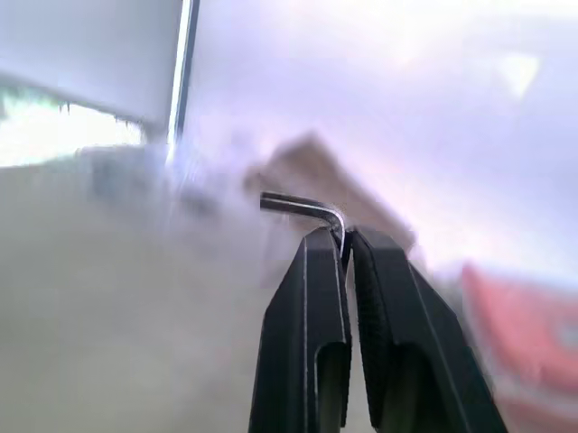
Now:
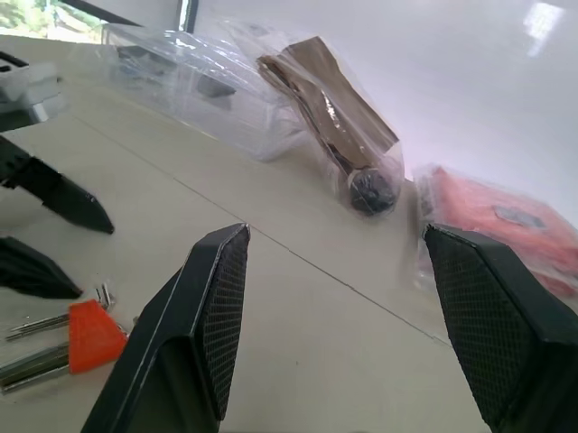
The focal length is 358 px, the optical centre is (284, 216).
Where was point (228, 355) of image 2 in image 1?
on the gripper
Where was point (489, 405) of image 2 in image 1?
on the gripper
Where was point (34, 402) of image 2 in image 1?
out of view
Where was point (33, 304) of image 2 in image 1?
out of view
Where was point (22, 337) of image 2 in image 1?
out of view
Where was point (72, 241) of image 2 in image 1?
out of view
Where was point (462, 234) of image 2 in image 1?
on the gripper
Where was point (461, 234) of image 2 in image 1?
on the gripper
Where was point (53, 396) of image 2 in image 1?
out of view
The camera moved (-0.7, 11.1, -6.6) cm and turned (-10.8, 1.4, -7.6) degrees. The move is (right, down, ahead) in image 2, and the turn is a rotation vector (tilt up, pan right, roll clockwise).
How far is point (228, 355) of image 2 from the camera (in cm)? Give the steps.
Same point in image 1: it moves with the camera, so can't triangulate
Depth: about 7.4 cm
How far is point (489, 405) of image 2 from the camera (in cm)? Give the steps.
Same point in image 1: it moves with the camera, so can't triangulate
Depth: about 6.8 cm
